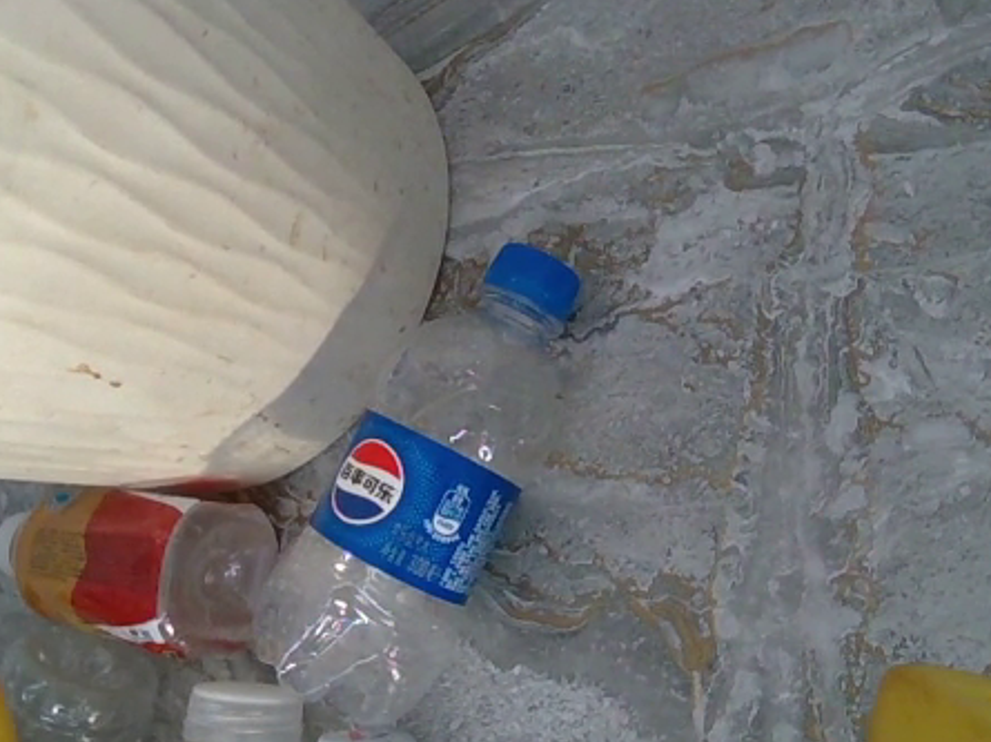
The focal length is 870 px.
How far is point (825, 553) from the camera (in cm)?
24.5
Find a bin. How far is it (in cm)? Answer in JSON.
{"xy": [99, 230], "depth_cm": 20.3}
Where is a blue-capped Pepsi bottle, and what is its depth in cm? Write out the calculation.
Position in the image: (422, 520)
Edge pixels: (320, 697), (542, 253)
Apparent size = √((542 − 320)² + (697 − 253)²) = 496 px
True size ≈ 15.2 cm
Depth = focal length × true size ÷ apparent size = 870 × 15.2 ÷ 496 = 26.7 cm
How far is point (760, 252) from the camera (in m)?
0.27
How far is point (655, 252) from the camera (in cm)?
29.3
